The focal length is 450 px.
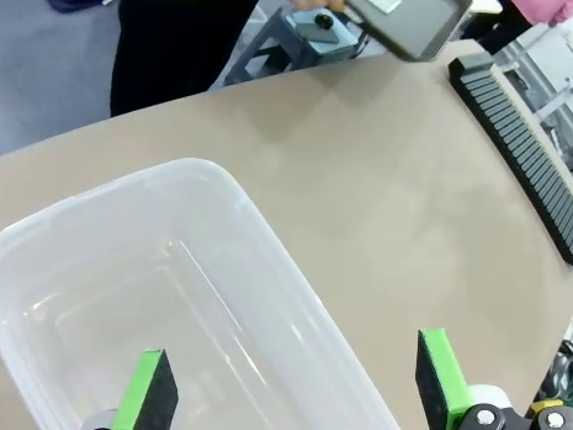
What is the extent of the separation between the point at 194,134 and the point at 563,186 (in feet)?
2.664

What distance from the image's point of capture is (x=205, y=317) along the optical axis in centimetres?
39.4

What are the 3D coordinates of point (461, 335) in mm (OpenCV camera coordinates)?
(231, 156, 542)

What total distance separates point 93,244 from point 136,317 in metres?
0.073

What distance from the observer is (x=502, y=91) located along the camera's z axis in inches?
35.42

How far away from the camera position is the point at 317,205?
0.516 m

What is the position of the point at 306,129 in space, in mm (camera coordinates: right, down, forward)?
(26, -108, 564)

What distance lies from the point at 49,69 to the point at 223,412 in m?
1.555

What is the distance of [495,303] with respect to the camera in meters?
0.604

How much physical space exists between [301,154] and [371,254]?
0.480ft

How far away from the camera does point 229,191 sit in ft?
1.135

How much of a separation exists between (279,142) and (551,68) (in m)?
3.761

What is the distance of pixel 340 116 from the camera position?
609 millimetres

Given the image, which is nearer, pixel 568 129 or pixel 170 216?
pixel 170 216

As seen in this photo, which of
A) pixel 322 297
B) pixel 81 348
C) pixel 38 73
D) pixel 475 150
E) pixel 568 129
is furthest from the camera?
pixel 568 129

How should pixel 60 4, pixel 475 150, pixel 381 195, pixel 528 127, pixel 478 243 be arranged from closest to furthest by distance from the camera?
pixel 381 195, pixel 478 243, pixel 475 150, pixel 528 127, pixel 60 4

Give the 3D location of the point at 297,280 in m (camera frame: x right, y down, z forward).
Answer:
(0.009, 0.049, 0.337)

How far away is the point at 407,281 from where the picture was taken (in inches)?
21.04

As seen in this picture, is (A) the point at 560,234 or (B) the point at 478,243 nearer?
(B) the point at 478,243

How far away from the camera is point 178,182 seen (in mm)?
345

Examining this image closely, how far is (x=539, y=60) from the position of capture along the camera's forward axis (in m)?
3.304

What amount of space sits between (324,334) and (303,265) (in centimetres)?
14.1

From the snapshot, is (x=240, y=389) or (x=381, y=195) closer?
(x=240, y=389)
